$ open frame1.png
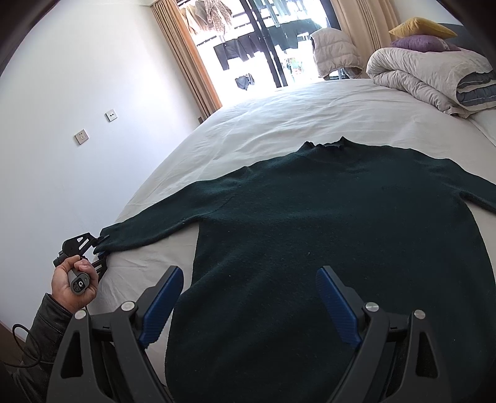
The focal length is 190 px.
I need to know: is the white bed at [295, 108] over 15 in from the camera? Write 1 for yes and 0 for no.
1
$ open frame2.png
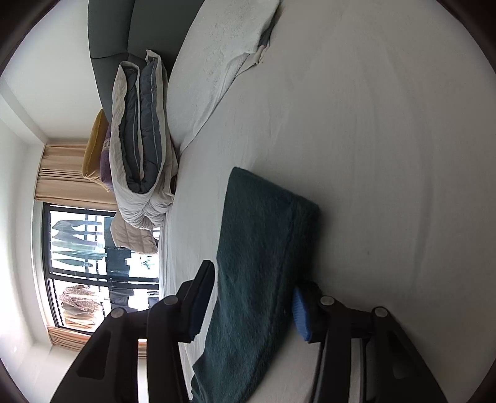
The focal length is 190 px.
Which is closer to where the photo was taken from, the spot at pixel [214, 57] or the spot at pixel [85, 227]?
spot at pixel [214, 57]
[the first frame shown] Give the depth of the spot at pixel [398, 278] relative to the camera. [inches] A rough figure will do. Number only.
6
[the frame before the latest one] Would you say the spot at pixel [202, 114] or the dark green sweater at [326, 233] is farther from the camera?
spot at pixel [202, 114]
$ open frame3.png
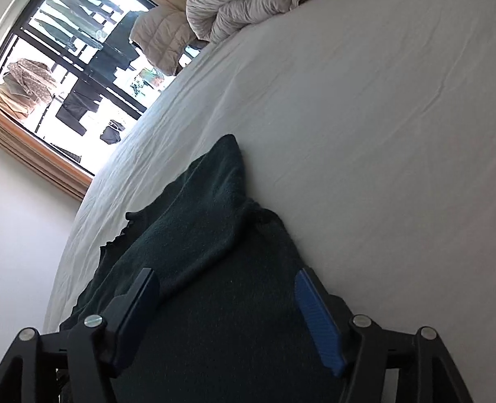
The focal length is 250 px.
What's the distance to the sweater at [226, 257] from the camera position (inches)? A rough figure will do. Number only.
8
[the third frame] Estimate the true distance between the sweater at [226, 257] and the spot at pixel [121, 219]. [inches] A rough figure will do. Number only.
15
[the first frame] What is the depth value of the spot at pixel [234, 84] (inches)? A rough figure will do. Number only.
123
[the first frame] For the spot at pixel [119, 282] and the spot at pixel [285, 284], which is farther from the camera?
spot at pixel [119, 282]
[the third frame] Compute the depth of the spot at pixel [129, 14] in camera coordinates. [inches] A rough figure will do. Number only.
81
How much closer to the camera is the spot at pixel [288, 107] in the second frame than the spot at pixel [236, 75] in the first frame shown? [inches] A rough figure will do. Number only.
114
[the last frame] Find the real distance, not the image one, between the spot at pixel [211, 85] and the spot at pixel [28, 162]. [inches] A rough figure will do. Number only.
96
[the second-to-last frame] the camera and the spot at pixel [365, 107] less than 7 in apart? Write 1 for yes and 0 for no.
1
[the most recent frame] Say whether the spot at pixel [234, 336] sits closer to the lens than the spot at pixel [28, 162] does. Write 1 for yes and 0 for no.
1
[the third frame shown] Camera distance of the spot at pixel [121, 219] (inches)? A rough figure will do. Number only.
19
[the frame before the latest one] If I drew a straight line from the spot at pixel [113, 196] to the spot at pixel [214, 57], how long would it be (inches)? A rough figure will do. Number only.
87
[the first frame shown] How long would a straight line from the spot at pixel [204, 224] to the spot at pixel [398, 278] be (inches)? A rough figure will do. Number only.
12
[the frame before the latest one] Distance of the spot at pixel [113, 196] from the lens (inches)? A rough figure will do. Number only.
73
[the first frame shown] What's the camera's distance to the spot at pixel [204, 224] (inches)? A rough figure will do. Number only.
13
